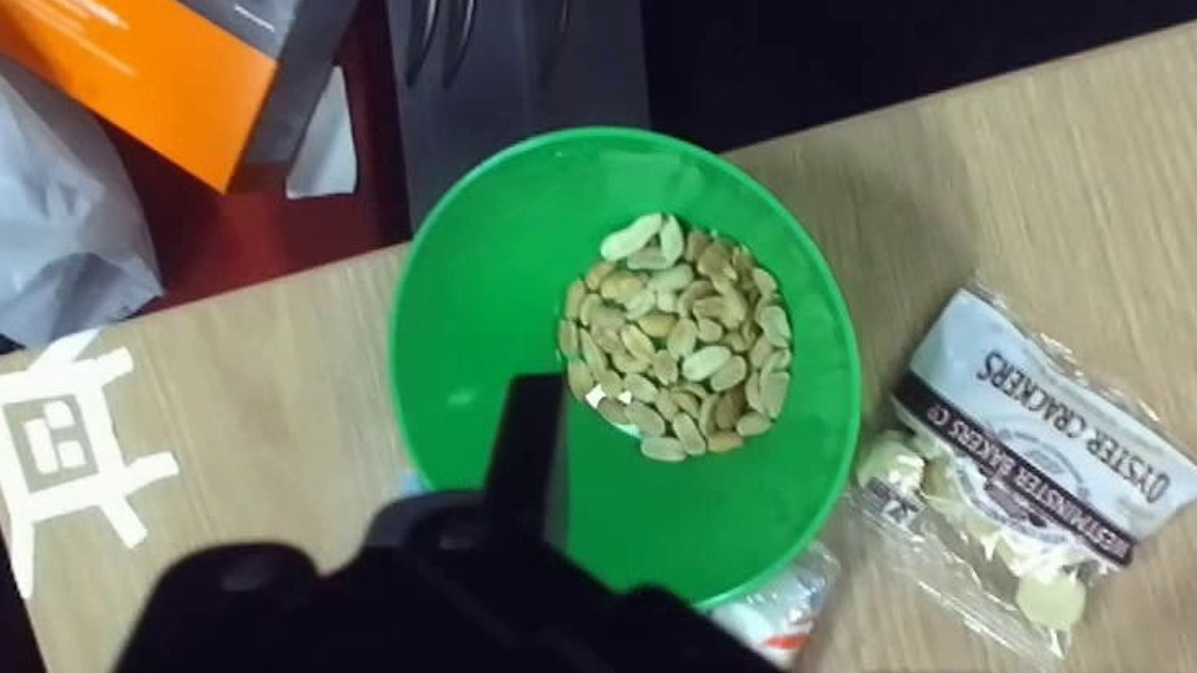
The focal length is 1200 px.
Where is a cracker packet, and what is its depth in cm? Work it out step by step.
Position in the image: (1024, 474)
Edge pixels: (891, 390), (1125, 567)
Apparent span = sqrt((1125 - 891)**2 + (567 - 390)**2) = 293 px
Physical span ~ 9.8 cm
Depth = focal length * physical span / apparent span = 1200 * 9.8 / 293 = 40.1 cm
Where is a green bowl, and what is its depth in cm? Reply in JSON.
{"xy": [689, 526], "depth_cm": 42.6}
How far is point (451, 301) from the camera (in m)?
0.428
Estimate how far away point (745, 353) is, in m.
0.444
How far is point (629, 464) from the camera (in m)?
0.455
